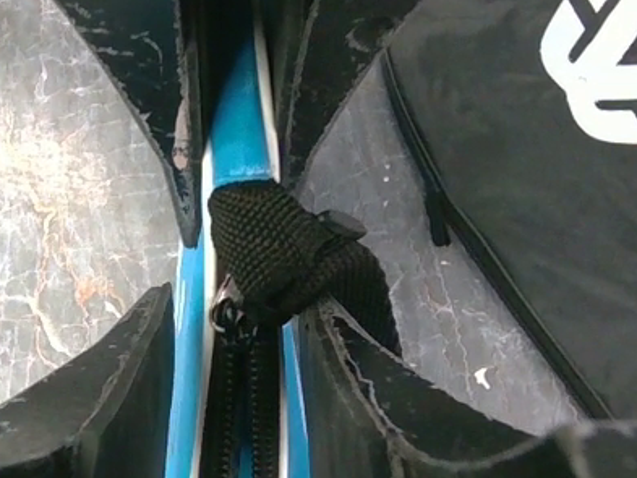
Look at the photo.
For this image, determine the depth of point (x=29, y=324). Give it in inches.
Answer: 13.7
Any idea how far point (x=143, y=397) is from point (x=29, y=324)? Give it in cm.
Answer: 28.0
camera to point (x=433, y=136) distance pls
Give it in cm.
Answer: 38.2
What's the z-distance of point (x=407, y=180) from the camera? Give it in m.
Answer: 0.395
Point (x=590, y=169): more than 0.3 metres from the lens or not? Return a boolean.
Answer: true
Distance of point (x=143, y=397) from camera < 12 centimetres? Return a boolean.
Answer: true
